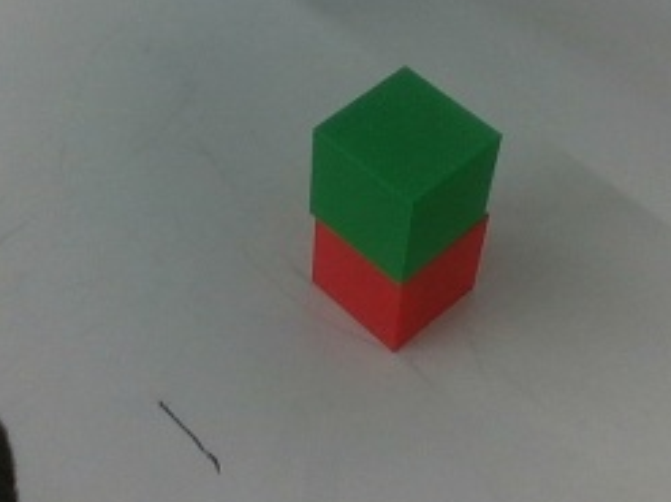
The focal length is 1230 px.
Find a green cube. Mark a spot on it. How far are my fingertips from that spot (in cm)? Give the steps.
Where the fingertips would meet: at (392, 486), depth: about 11.9 cm
Green cube: at (406, 150), depth: about 45.0 cm
Ahead = object depth - fingertip depth = 45.0 - 11.9 = 33.1 cm
Right of the fingertips: about 2.4 cm
Down from the fingertips: about -3.5 cm
Straight-line distance = sqrt(ahead^2 + right^2 + down^2) = sqrt(33.1^2 + 2.4^2 + (-3.5)^2) = 33.4 cm
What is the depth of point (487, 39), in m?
0.645
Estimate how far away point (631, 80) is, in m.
0.634
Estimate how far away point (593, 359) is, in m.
0.518
